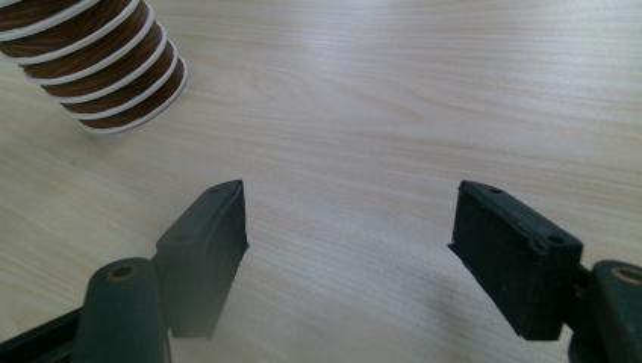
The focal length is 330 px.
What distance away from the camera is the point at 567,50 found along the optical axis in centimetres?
18.4

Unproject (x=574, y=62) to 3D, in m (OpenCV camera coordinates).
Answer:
(0.138, -0.065, 0.178)

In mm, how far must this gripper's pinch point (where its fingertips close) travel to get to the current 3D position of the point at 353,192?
47

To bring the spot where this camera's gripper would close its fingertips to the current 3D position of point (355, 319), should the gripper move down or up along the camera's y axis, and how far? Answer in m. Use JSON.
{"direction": "down", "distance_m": 0.047}

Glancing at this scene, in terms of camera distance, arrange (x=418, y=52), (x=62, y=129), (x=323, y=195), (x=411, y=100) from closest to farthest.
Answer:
(x=323, y=195) → (x=411, y=100) → (x=418, y=52) → (x=62, y=129)

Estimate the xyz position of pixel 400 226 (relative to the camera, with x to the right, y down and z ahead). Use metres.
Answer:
(0.035, 0.020, 0.145)

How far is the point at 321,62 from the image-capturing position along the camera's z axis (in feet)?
0.73

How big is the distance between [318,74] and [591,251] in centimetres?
16.9

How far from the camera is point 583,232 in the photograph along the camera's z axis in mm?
128

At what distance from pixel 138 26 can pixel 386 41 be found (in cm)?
15.7

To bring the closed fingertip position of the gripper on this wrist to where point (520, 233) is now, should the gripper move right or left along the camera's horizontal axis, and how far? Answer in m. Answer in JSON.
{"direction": "right", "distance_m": 0.035}

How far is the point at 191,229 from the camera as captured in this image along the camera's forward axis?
7.2 cm

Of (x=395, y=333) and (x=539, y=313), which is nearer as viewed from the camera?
(x=539, y=313)

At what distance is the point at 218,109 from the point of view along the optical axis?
8.52 inches

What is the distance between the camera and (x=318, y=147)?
0.18 metres

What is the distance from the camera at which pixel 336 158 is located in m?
0.17

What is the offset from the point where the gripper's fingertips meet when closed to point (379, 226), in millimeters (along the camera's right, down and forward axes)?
(17, 14, 34)

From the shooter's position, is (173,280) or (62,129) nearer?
(173,280)

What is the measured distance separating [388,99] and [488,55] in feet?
0.22

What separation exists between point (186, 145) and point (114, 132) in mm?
63

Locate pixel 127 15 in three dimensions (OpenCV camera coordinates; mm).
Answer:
(-112, -97, 190)

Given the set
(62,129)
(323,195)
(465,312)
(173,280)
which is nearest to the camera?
(173,280)

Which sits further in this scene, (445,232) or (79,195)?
(79,195)

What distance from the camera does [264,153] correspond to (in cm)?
18.5

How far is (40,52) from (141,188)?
8.9cm

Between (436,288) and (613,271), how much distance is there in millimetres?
70

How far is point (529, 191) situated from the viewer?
142mm
